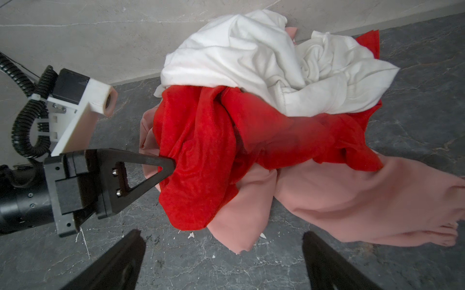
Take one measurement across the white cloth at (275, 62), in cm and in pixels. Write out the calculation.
Real size ≈ 26.8 cm
Opposite edges: (177, 48), (393, 80)
Size in pixels = √((393 − 177)² + (80 − 48)²) = 218 px
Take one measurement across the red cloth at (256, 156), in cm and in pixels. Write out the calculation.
Real size ≈ 24.8 cm
Opposite edges: (171, 158), (376, 154)
Size in pixels = √((376 − 171)² + (158 − 154)²) = 205 px
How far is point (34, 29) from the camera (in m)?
0.416
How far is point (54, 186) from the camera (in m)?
0.134
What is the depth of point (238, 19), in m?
0.186
